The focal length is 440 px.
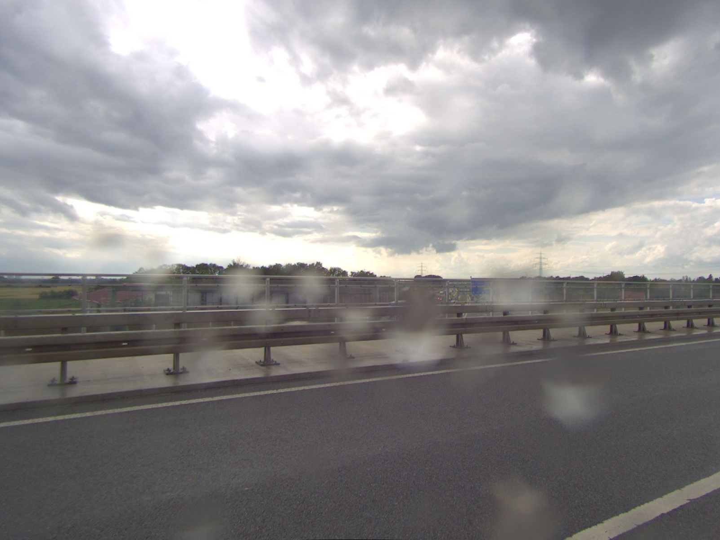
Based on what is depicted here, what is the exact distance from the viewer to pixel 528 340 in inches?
374

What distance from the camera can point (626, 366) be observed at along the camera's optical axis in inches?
286

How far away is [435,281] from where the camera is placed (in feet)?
42.0

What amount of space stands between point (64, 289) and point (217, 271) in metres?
2.79

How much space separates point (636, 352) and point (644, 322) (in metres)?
5.72

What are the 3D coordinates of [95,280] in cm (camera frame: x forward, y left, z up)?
(843, 506, -19)

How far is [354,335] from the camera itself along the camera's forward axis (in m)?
7.33

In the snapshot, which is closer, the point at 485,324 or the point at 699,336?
the point at 485,324

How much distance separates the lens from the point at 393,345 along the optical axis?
328 inches

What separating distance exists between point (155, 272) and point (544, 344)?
8.03 m

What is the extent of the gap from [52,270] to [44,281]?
22 cm

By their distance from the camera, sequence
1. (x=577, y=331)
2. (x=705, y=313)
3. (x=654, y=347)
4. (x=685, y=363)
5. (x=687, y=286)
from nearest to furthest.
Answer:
(x=685, y=363) → (x=654, y=347) → (x=577, y=331) → (x=705, y=313) → (x=687, y=286)

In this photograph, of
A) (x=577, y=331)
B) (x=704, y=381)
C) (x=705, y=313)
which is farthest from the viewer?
(x=705, y=313)

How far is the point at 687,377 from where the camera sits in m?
6.60

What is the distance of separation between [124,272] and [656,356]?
33.8 feet

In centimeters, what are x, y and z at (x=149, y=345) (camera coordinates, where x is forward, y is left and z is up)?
(570, 273, -94)

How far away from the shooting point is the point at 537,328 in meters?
11.6

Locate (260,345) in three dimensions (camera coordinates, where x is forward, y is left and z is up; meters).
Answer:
(6.93, 1.57, -1.14)

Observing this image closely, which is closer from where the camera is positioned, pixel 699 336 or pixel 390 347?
pixel 390 347

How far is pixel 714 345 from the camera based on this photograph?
976 centimetres

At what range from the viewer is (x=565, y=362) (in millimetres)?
7455

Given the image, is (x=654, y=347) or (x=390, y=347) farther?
(x=654, y=347)

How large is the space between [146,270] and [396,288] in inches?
244
